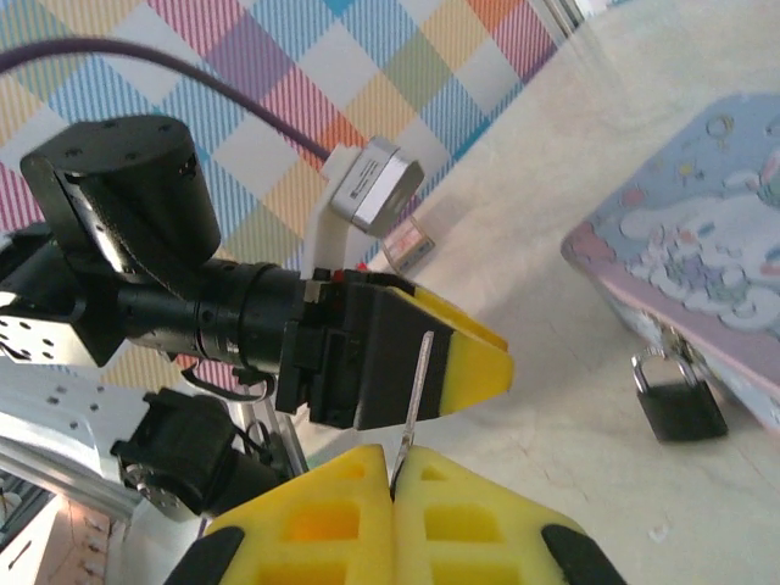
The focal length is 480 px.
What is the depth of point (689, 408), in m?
0.226
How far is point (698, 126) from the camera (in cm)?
26.8
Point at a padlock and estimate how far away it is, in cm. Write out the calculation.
Pixel: (680, 408)
Endpoints: (645, 412), (705, 383)
Size in pixels = √((705 - 645)² + (412 - 383)²) = 67 px
True size ≈ 3.2 cm
Distance from the camera = focal length × true size / size in pixels = 480 × 3.2 / 67 = 22.9 cm
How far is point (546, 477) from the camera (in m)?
0.280
